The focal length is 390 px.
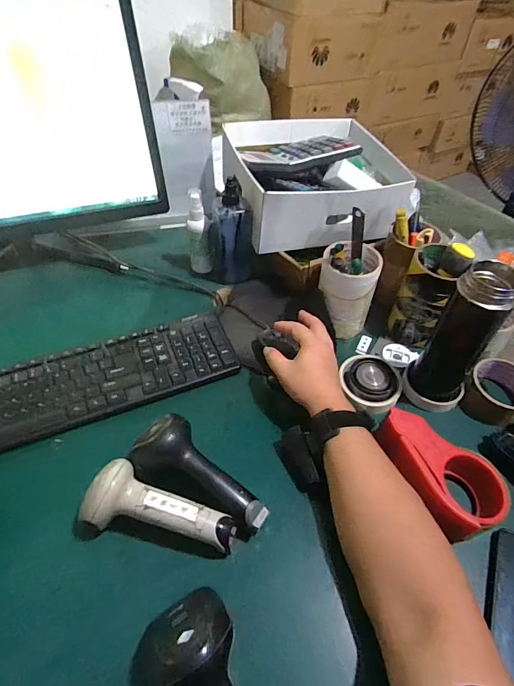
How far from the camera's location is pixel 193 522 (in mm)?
371

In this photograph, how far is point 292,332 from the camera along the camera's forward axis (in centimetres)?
50.5

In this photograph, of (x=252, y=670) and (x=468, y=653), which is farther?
(x=252, y=670)

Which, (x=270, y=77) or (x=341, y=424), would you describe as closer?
(x=341, y=424)

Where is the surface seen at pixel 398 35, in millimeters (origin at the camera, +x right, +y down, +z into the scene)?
(634, -1365, 1679)

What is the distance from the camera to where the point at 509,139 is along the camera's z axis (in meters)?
0.928

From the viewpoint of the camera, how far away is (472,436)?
0.504 m

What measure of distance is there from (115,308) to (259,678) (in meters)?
0.536

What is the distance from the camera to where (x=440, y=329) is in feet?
1.506

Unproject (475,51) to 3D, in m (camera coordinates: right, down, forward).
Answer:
(1.136, -1.508, 1.926)

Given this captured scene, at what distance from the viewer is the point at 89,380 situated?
527 mm

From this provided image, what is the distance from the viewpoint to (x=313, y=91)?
163.3 centimetres

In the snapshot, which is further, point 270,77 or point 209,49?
point 270,77

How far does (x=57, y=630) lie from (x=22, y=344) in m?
0.413

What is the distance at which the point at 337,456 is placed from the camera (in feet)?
1.321

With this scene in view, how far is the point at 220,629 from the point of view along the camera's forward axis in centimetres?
30.7

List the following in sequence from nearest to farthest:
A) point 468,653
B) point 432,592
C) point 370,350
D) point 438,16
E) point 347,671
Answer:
1. point 468,653
2. point 432,592
3. point 347,671
4. point 370,350
5. point 438,16

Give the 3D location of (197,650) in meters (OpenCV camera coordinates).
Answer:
(-0.043, 0.228, 0.288)

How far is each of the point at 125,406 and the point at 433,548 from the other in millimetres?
385

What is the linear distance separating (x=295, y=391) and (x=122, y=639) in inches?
11.39

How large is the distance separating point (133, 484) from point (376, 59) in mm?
2022

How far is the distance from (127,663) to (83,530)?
0.130 meters

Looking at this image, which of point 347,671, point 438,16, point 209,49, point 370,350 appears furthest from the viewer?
point 438,16
